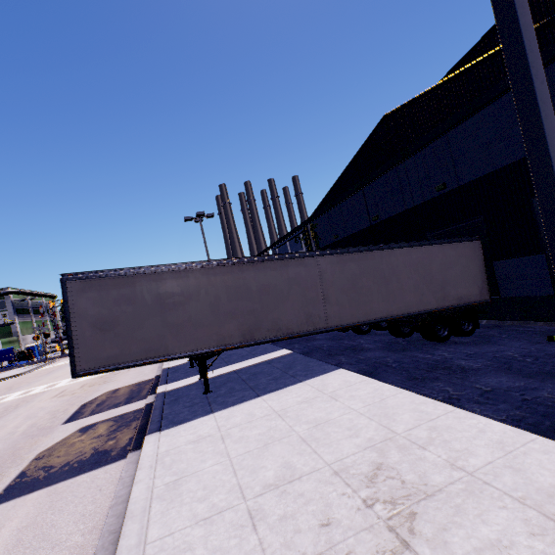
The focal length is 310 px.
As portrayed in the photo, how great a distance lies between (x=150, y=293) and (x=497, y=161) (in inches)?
529

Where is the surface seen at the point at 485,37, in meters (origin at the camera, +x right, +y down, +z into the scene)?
(7.87, -9.04, 12.27)

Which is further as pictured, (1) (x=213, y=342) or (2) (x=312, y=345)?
(2) (x=312, y=345)

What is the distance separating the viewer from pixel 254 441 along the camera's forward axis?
563 cm

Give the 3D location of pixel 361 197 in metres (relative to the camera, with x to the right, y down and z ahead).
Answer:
(5.39, -5.10, 20.38)

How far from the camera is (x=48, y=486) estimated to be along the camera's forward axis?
245 inches

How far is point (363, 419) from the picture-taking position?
5.58 meters

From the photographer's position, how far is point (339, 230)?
77.6 ft

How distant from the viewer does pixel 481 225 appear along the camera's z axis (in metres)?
13.5

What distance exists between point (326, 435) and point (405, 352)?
7.42 m

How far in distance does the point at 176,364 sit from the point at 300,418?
1134 cm

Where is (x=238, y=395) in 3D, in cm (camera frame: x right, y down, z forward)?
(-109, 329, 853)

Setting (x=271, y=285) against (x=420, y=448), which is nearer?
(x=420, y=448)

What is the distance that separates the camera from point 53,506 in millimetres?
5428

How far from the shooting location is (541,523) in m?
2.83

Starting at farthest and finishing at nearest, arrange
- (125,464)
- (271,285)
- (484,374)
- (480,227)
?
(480,227) > (271,285) > (484,374) > (125,464)

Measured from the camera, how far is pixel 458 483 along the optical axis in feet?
11.6

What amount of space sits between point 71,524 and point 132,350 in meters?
4.47

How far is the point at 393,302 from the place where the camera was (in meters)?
11.7

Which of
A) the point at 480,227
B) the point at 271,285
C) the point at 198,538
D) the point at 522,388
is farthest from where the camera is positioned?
the point at 480,227

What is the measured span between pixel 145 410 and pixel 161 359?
2.18m

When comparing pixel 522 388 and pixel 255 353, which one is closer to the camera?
pixel 522 388

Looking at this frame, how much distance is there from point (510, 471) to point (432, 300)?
9364mm
